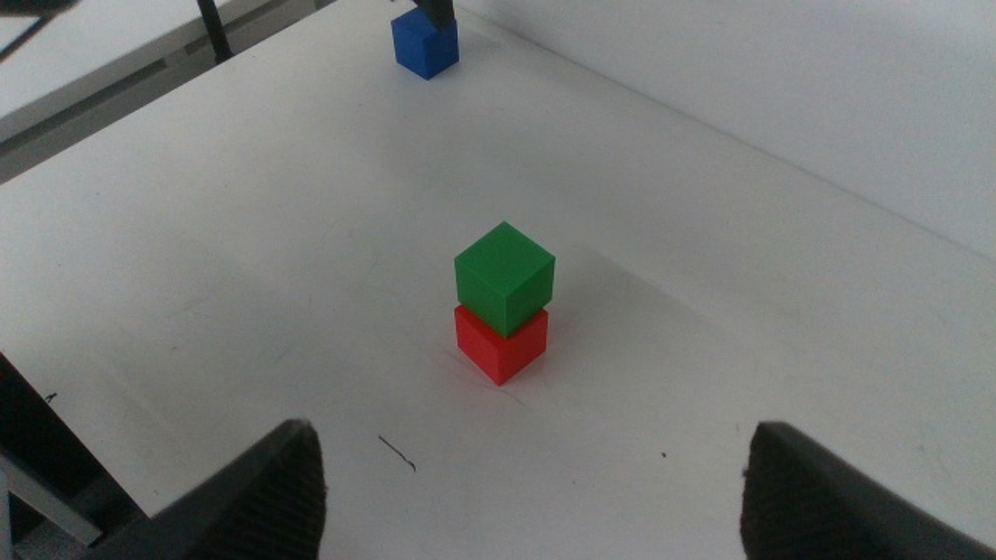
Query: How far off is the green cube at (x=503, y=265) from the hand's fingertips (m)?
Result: 0.356m
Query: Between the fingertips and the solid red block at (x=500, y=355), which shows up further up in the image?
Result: the solid red block at (x=500, y=355)
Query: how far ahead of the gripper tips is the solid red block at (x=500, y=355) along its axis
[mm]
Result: 357mm
